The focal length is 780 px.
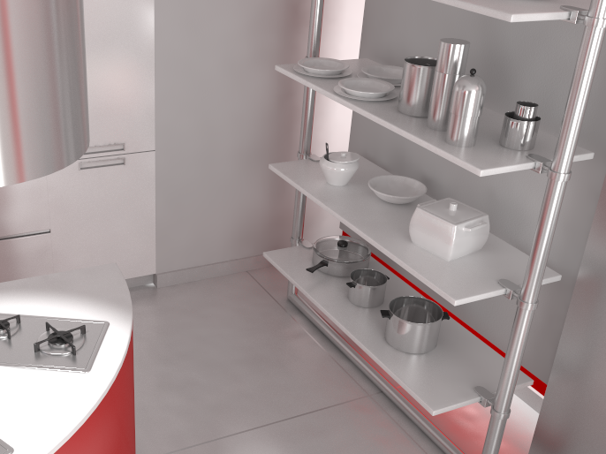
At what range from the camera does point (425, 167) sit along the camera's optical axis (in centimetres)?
387

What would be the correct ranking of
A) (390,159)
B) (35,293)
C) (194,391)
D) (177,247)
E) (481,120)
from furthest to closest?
(177,247) → (390,159) → (194,391) → (481,120) → (35,293)

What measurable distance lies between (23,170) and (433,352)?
2.24m

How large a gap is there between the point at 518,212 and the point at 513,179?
139mm

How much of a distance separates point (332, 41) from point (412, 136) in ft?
5.77

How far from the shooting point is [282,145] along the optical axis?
4676 mm

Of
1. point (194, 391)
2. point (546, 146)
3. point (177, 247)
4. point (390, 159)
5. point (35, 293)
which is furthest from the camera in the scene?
point (177, 247)

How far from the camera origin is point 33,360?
2.41m

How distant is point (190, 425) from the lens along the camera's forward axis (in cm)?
353

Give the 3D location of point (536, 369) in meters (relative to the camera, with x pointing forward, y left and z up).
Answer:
(3.42, -1.00, -0.61)

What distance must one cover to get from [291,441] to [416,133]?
1482 mm

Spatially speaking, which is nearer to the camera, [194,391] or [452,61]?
[452,61]

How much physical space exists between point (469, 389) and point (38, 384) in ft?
5.85

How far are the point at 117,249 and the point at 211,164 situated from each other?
2.37 ft

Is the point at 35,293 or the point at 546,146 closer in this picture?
the point at 35,293

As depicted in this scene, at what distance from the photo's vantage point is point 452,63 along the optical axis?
2938 millimetres

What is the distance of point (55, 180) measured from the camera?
404 centimetres

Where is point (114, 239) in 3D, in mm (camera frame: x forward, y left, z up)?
(4360, 1064, -72)

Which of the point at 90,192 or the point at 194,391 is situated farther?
the point at 90,192

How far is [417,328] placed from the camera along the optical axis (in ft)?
11.2

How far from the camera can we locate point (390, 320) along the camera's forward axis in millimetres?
3498

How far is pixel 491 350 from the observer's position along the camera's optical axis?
3561 millimetres

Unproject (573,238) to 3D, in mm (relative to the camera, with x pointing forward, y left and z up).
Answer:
(3144, -1054, -45)
